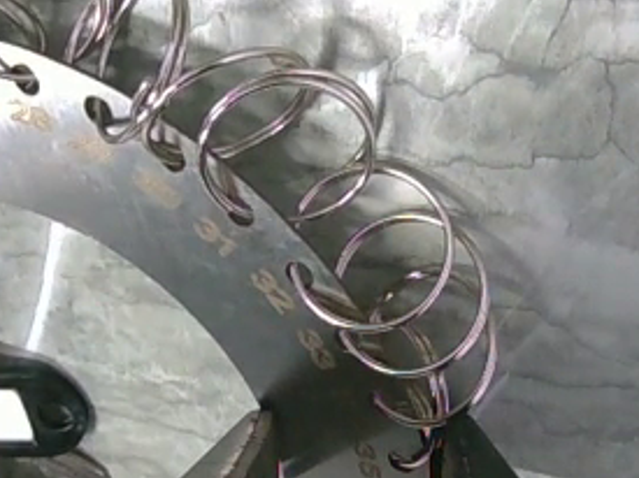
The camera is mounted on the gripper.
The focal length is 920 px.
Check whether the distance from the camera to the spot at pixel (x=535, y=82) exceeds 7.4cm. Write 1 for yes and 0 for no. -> 1
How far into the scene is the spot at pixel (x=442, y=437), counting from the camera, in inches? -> 5.7in.
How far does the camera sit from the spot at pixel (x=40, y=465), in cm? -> 19.9cm.
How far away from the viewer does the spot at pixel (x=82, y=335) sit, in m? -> 0.171m.
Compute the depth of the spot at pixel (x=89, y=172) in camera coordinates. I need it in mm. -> 143mm.
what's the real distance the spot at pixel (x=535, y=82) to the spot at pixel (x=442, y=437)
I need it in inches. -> 2.4in.
